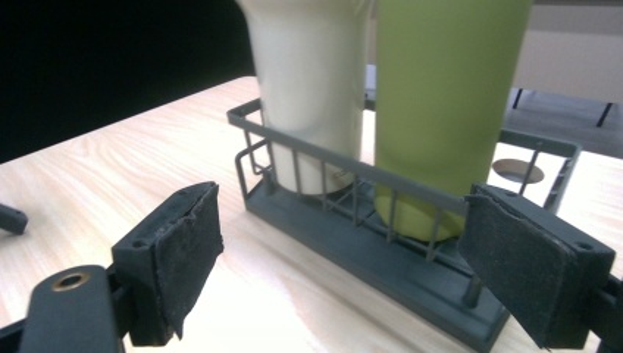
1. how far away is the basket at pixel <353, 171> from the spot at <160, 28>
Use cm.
65.1 cm
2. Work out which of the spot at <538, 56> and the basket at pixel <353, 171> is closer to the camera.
The basket at pixel <353, 171>
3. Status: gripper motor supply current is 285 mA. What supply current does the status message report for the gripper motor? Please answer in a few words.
285 mA
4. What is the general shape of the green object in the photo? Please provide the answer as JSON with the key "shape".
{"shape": "cylindrical"}
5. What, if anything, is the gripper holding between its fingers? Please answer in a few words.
Nothing; the gripper is open.
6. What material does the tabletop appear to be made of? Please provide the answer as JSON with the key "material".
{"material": "wood or wood-effect laminate"}
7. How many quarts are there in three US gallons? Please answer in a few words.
Twelve quarts
